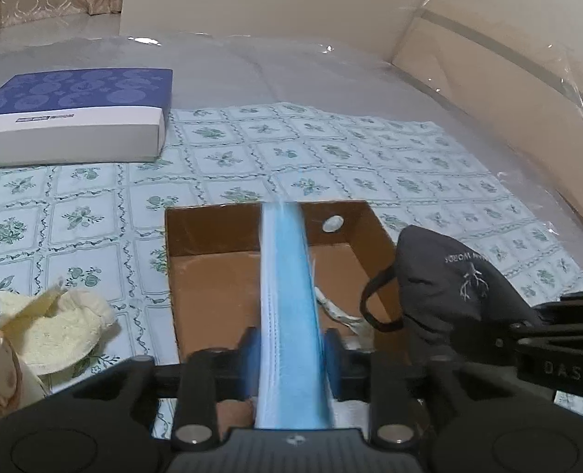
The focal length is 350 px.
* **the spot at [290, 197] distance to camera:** 45.2 cm
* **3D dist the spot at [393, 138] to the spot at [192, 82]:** 46.6 cm
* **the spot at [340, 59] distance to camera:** 116.5 cm
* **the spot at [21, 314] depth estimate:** 20.4 cm
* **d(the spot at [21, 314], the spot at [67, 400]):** 21.8 cm
